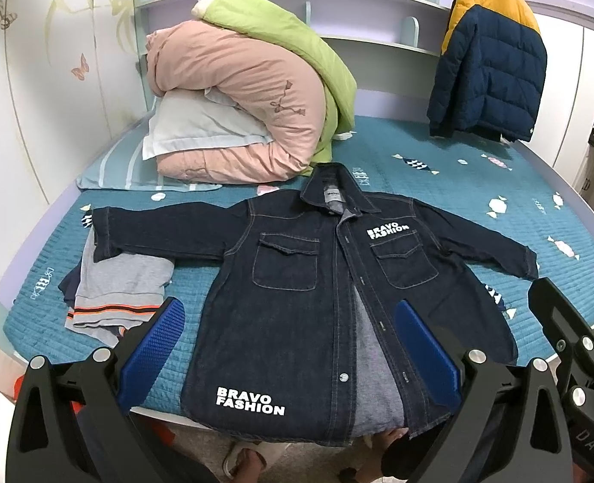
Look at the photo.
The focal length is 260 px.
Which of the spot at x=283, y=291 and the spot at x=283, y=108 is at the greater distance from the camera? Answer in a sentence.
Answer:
Of the spot at x=283, y=291 and the spot at x=283, y=108, the more distant from the viewpoint is the spot at x=283, y=108.
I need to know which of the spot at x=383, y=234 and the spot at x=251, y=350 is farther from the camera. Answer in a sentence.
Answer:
Of the two, the spot at x=383, y=234 and the spot at x=251, y=350, the farther is the spot at x=383, y=234.
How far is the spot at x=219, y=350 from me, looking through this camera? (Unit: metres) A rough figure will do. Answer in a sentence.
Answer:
The camera sees the spot at x=219, y=350 at a depth of 0.37 metres.
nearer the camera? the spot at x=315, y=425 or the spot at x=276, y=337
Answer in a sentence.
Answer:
The spot at x=315, y=425 and the spot at x=276, y=337 differ in depth, and the closer of them is the spot at x=315, y=425.
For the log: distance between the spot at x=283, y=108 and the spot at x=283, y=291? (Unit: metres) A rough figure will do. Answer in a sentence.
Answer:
The spot at x=283, y=108 and the spot at x=283, y=291 are 0.43 metres apart.
